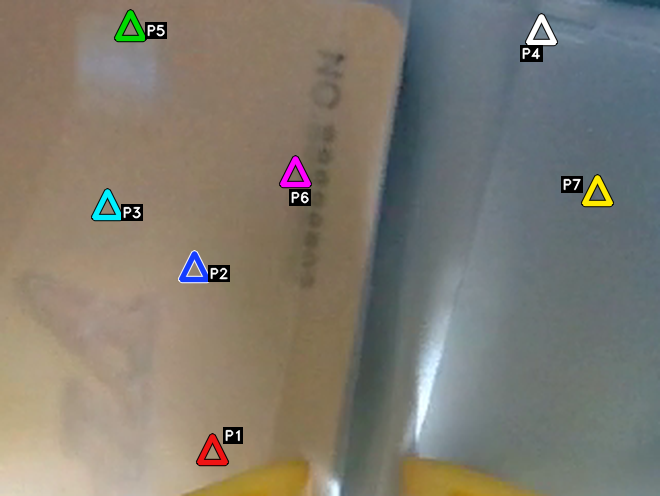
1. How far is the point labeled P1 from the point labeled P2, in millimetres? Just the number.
24
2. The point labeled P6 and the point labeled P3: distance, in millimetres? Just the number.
24
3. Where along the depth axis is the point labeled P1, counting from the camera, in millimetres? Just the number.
104
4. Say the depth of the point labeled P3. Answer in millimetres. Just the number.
98
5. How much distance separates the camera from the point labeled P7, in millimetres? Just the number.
81
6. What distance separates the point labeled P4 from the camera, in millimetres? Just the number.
78
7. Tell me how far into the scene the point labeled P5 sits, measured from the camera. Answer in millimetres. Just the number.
90
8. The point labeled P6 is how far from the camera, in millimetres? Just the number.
89
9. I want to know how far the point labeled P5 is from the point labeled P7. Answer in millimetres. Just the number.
54
